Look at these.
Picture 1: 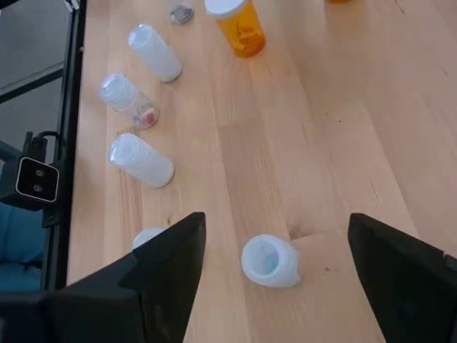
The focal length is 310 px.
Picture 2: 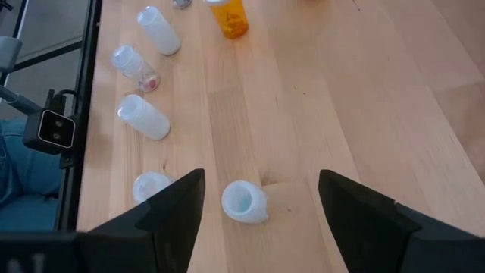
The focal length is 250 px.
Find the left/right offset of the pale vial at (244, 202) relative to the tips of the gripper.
Left 0.9cm.
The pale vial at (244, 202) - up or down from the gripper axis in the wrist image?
Down.
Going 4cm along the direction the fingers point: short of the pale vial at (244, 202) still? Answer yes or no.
Yes.
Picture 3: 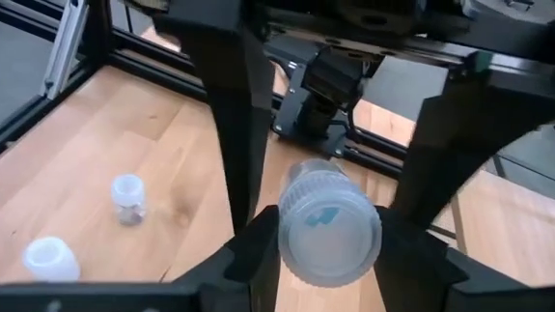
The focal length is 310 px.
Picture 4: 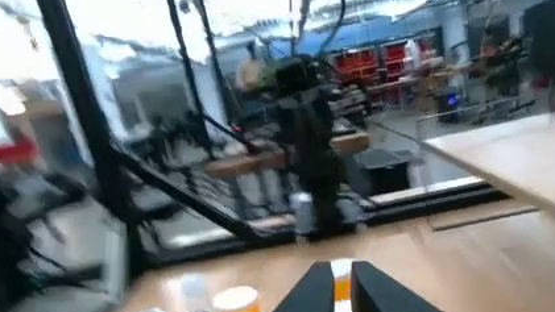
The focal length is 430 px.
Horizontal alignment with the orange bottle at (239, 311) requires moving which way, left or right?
Left.
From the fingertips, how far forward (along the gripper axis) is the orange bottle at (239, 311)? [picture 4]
27.5cm.
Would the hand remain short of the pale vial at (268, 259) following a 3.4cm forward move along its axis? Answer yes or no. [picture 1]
Yes.
